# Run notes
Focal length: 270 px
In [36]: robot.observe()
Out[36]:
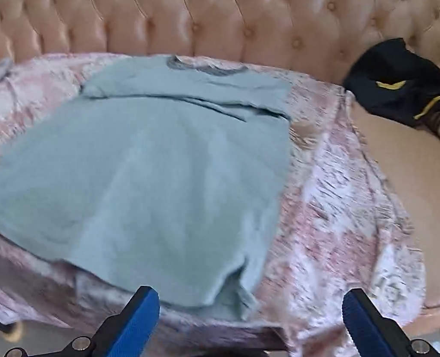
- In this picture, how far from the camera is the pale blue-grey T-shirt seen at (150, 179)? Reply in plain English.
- The pale blue-grey T-shirt seen at (150, 179) appears at a camera distance of 26.1 cm.
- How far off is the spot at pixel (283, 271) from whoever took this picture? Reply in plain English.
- The distance from the camera to the spot at pixel (283, 271) is 21.9 cm.
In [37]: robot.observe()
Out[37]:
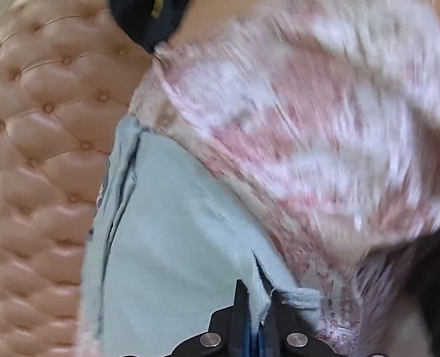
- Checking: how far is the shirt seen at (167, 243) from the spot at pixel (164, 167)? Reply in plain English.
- In the real scene, the shirt seen at (167, 243) and the spot at pixel (164, 167) are separated by 7.5 cm, point to point.
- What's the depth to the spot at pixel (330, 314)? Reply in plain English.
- Looking through the camera, the spot at pixel (330, 314) is about 10.6 cm away.
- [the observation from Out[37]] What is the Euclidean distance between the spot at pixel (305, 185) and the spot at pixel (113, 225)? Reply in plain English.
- Straight-line distance, the spot at pixel (305, 185) to the spot at pixel (113, 225): 26.9 cm.
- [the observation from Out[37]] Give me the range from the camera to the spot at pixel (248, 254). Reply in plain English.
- Looking through the camera, the spot at pixel (248, 254) is about 13.3 cm away.
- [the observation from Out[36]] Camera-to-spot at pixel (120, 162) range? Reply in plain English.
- The distance between the lens and the spot at pixel (120, 162) is 27.0 cm.
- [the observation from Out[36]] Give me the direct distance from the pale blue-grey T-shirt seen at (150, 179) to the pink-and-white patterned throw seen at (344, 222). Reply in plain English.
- The real-world distance between the pale blue-grey T-shirt seen at (150, 179) and the pink-and-white patterned throw seen at (344, 222) is approximately 21.5 cm.
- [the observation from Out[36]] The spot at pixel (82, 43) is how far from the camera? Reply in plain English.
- Seen from the camera, the spot at pixel (82, 43) lies at a depth of 65.7 cm.
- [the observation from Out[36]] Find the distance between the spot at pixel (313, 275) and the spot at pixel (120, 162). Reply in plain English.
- From the spot at pixel (313, 275) to the spot at pixel (120, 162) it is 22.8 cm.
